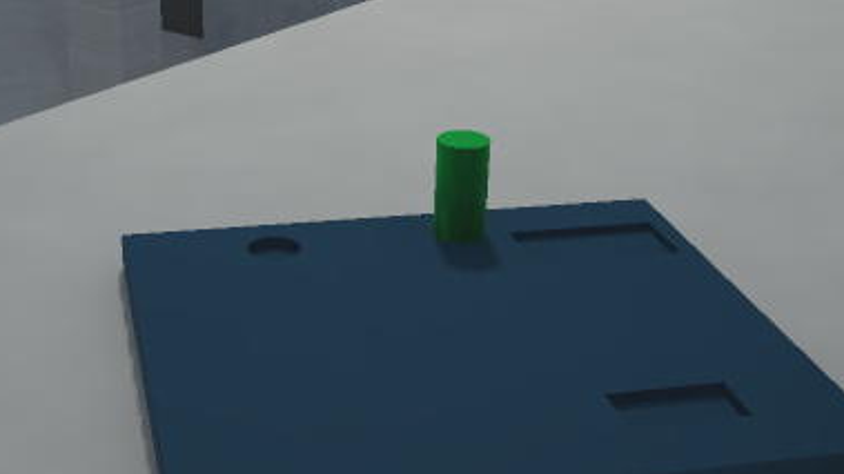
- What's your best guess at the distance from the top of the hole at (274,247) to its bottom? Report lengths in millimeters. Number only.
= 4
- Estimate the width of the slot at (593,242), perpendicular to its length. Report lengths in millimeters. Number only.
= 25
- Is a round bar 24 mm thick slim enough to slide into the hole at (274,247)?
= Nope.
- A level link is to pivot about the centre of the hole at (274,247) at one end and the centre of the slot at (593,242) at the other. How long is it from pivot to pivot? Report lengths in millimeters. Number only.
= 105
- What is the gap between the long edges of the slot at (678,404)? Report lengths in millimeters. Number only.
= 18
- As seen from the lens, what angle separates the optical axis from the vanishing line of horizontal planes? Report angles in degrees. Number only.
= 24
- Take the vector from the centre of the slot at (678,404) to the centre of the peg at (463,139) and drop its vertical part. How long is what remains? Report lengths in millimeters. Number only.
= 122
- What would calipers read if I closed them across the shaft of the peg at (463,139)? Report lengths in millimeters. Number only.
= 17
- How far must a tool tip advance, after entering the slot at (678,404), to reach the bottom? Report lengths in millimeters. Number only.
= 4
